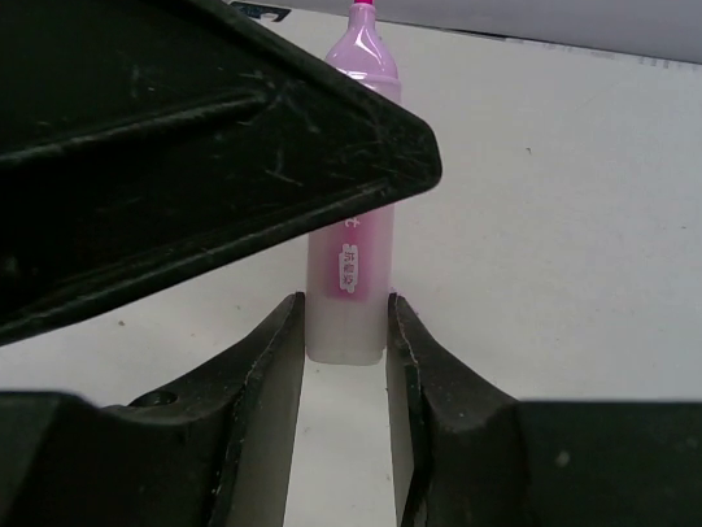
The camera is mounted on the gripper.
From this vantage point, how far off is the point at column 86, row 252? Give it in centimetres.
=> about 8.0 centimetres
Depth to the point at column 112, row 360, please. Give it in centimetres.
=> about 43.0 centimetres
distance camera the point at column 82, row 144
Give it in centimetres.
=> about 7.6 centimetres
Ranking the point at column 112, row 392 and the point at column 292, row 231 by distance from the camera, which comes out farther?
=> the point at column 112, row 392
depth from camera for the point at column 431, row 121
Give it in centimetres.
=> about 53.4 centimetres
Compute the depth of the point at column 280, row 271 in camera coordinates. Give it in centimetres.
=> about 45.2 centimetres
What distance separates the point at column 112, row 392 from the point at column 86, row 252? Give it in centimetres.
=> about 37.9 centimetres
